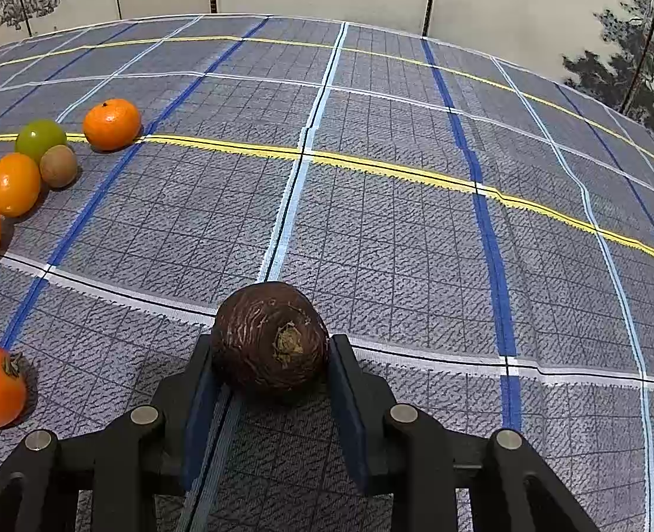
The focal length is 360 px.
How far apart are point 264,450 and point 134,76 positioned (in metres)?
0.323

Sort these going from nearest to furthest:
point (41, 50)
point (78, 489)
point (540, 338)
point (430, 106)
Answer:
point (78, 489)
point (540, 338)
point (430, 106)
point (41, 50)

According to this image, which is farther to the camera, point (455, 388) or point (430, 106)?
point (430, 106)

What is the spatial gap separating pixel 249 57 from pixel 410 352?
29.8cm

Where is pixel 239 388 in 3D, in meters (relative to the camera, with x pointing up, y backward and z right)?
(-0.038, -0.105, -0.026)

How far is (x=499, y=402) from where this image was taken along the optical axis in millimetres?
123

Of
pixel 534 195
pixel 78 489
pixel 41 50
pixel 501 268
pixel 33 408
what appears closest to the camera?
pixel 78 489

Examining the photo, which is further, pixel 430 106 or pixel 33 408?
pixel 430 106

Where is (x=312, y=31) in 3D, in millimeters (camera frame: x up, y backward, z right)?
(279, -368, -7)

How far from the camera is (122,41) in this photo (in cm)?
33.9

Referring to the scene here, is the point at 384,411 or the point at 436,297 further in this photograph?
the point at 436,297

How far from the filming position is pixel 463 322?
0.471 ft

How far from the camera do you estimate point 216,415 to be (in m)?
0.111

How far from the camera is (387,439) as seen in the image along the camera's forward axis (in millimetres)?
76

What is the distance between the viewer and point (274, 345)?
0.103 metres

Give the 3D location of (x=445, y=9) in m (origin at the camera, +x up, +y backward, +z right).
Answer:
(0.539, -0.607, 0.280)

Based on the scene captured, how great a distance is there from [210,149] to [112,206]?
6.8 cm

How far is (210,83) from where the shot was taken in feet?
0.842

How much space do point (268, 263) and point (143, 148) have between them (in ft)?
0.394

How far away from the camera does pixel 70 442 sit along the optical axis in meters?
0.062

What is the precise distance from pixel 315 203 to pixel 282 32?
0.308 m

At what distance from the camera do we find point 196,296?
5.43 inches

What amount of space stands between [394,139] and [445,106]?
88 mm
